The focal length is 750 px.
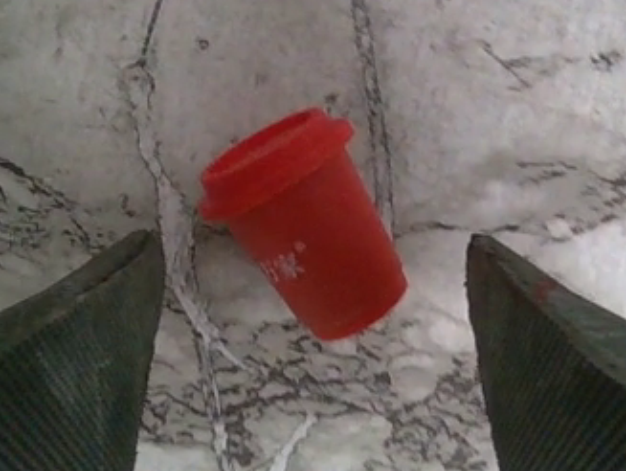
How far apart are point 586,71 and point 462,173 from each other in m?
0.042

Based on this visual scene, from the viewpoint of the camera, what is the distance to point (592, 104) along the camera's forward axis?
0.186m

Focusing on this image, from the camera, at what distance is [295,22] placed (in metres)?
0.177

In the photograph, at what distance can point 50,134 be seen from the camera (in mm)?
171

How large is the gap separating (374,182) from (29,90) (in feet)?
0.273

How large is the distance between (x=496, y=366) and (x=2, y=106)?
0.122m

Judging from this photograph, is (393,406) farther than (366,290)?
Yes

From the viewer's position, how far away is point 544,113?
185 mm

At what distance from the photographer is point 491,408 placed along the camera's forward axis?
0.422 ft

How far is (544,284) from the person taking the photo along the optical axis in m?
0.110

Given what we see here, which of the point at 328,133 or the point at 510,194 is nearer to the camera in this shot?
the point at 328,133

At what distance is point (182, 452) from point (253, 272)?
4.3 centimetres

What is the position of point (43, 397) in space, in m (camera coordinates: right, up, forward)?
(-0.032, -0.019, 0.092)

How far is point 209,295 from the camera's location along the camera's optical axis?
175mm

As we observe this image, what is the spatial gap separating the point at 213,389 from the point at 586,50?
124 mm

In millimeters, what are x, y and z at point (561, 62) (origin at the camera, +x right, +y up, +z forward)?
(63, 44, 185)

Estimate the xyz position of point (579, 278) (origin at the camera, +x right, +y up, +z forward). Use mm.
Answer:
(66, -10, 186)

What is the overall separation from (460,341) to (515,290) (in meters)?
0.075

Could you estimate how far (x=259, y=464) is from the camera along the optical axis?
17.7cm

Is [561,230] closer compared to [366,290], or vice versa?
[366,290]

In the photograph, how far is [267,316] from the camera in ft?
0.581
